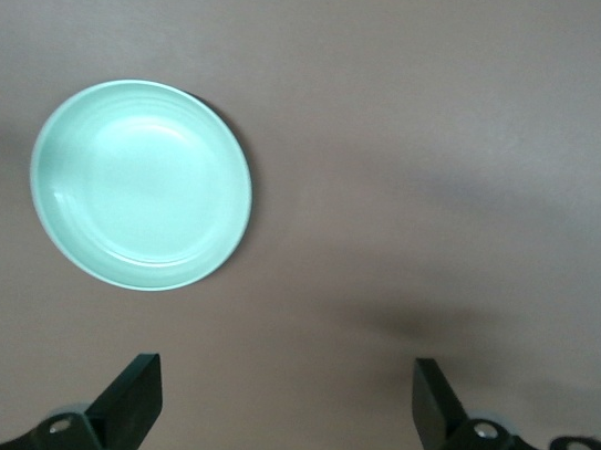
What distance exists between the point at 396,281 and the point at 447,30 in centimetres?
25.3

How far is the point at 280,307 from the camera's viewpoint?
462mm

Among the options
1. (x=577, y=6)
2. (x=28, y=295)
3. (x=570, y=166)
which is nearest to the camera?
(x=577, y=6)

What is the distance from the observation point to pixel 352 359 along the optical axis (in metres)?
0.481

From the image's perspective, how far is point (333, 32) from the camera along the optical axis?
1.278ft

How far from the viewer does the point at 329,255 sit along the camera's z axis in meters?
0.448

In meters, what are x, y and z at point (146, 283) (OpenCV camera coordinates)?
(-0.152, 0.058, 0.430)

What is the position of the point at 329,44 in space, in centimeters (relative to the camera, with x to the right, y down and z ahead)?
(2.7, -16.7, 39.2)

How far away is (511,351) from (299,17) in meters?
0.424

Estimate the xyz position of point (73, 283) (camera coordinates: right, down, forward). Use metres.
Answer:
(-0.236, 0.061, 0.452)

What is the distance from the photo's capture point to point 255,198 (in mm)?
430

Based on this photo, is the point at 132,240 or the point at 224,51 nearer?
the point at 224,51

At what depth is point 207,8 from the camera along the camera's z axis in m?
0.383

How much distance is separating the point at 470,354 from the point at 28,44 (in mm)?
546

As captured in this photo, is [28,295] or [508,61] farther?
[28,295]

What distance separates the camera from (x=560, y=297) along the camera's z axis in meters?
0.466

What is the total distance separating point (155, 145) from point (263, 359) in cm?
25.5

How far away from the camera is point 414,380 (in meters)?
0.148

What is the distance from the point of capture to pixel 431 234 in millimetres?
443

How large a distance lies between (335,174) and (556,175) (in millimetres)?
227

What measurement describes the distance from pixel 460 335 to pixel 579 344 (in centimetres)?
14.3

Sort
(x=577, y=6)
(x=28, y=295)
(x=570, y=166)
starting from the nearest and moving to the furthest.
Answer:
1. (x=577, y=6)
2. (x=570, y=166)
3. (x=28, y=295)
